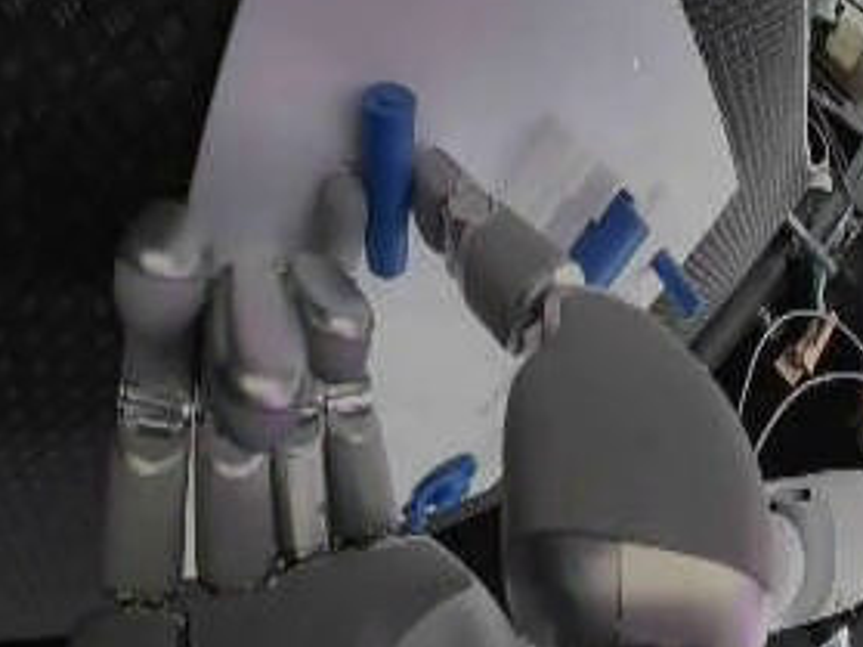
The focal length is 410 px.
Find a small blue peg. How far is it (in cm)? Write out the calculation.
Pixel: (391, 174)
Edges: (388, 82), (388, 280)
Apparent size = 280 - 82 = 198 px
True size: about 5.5 cm
Distance = focal length * true size / apparent size = 410 * 5.5 / 198 = 11.4 cm
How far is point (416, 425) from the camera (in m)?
0.25
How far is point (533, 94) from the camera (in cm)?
13.2
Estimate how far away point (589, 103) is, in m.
0.15
